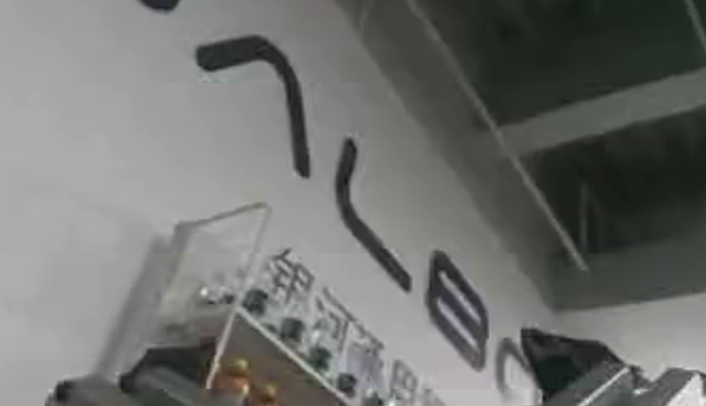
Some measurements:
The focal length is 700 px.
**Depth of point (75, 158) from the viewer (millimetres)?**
approximately 937 millimetres

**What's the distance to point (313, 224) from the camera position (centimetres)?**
approximately 130.6 centimetres

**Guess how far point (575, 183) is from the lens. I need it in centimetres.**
approximately 230.2 centimetres

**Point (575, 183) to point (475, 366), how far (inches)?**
approximately 35.3 inches

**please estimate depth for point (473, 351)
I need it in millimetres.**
approximately 1673 millimetres

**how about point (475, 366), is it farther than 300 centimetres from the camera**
no

